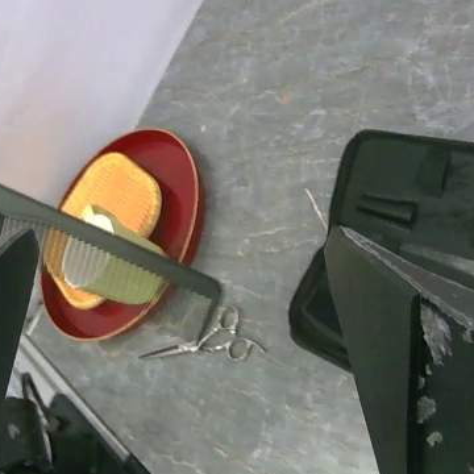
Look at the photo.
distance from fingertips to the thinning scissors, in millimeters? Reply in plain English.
About 405 millimetres from the thinning scissors.
